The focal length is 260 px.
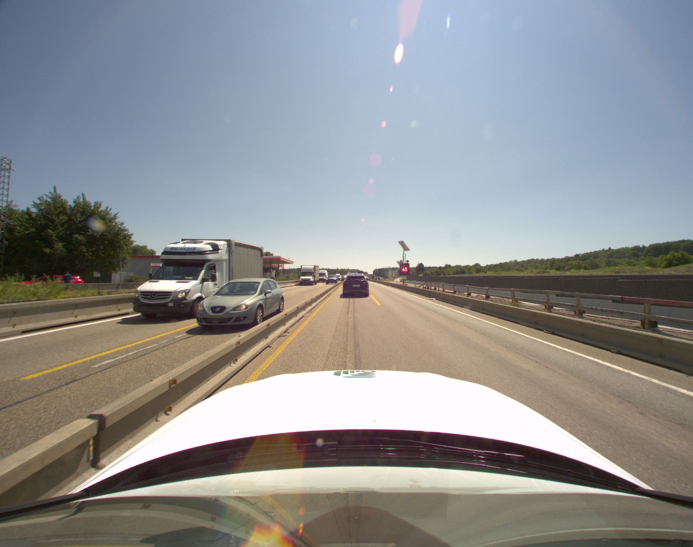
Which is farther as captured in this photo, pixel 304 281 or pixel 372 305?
pixel 304 281

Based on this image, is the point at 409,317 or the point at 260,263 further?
the point at 260,263

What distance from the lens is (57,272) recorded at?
2425 cm

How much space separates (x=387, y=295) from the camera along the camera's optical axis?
18455 millimetres

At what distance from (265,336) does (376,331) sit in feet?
8.96

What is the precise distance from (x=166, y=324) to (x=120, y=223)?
88.7ft

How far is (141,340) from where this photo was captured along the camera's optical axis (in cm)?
619

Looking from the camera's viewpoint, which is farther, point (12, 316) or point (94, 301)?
point (94, 301)

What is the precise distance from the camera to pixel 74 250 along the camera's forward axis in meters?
24.1

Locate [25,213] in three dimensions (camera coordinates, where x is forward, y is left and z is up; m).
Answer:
(23.15, 29.06, 5.19)

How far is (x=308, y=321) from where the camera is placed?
27.7 ft

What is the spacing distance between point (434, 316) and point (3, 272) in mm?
40349

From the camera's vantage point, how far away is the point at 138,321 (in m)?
8.80

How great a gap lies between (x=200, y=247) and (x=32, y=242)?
79.1 ft

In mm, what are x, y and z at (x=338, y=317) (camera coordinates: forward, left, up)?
(9126, 455, -1579)

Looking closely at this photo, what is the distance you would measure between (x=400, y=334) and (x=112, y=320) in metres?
9.61

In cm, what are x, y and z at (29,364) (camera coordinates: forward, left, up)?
(457, 568, -161)

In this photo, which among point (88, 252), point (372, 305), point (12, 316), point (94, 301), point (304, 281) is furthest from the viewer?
point (304, 281)

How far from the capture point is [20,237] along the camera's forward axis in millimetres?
21956

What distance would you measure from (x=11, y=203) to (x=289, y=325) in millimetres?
35639

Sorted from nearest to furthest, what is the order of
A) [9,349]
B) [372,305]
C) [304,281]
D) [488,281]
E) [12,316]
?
[9,349] → [12,316] → [372,305] → [304,281] → [488,281]

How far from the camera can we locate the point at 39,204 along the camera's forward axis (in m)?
24.9

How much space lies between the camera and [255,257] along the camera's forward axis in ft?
48.5
